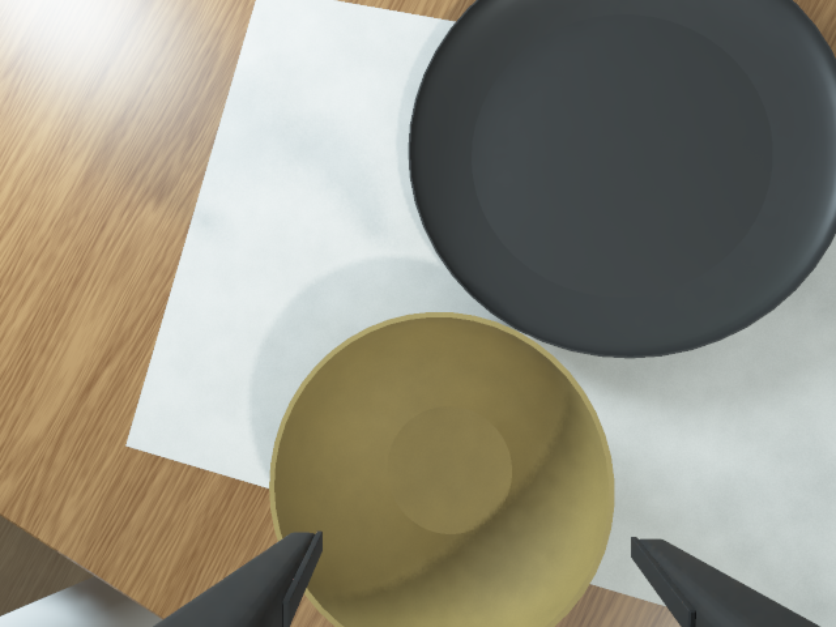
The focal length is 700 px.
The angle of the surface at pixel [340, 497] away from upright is 46 degrees.
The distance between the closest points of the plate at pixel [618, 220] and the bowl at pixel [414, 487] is 0.019m.
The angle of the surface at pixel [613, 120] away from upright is 90 degrees.
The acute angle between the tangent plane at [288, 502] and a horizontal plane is 81 degrees.
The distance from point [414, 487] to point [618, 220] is 0.185m.
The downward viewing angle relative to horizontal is 80 degrees.
